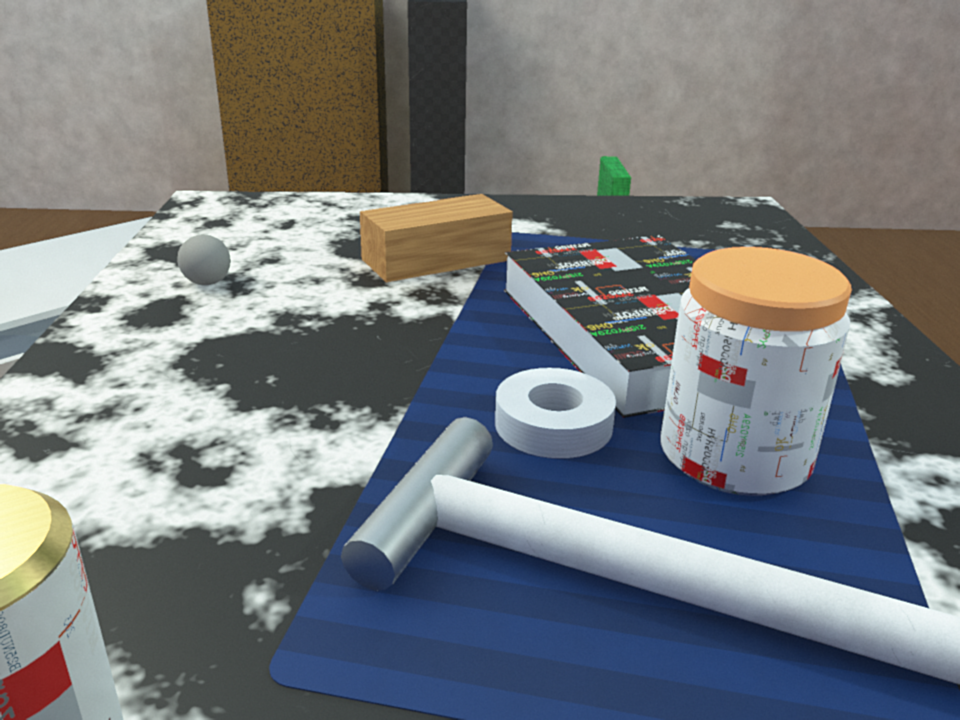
Which one is more distant from the lens: the hammer at (637,560) or the point at (436,358)? Answer in a sentence.
Answer: Looking at the hammer at (637,560) and the point at (436,358), the one further back is the point at (436,358).
In this picture, how far from the camera is the ball at (204,259) in inches? Round it. Answer in a sentence.
Answer: Relative to the camera, the ball at (204,259) sits at a depth of 25 inches.
I want to know how far the point at (44,484) is from the point at (361,503). (in inches) Round it. Answer in a sentence.
Answer: distance from the point at (44,484) to the point at (361,503) is roughly 7 inches
Which has the larger depth value, the block at (435,236) or the point at (361,503)? Answer in a sentence.
Answer: Of the block at (435,236) and the point at (361,503), the camera is farther from the block at (435,236).
Which of the two, the point at (315,650) or the point at (216,137), is further from the camera? Answer in a sentence.
Answer: Of the point at (315,650) and the point at (216,137), the one farther from the camera is the point at (216,137).
Distance of the ball at (204,259) relative to the hammer at (637,560) in inches? Round it. Answer in a sentence.
Answer: Measured point to point, the hammer at (637,560) and the ball at (204,259) are 17 inches apart.
The point at (566,516) vs the point at (664,334), which is nearer the lens? Answer in a sentence.
Answer: Measured from the camera, the closer of the point at (566,516) and the point at (664,334) is the point at (566,516).
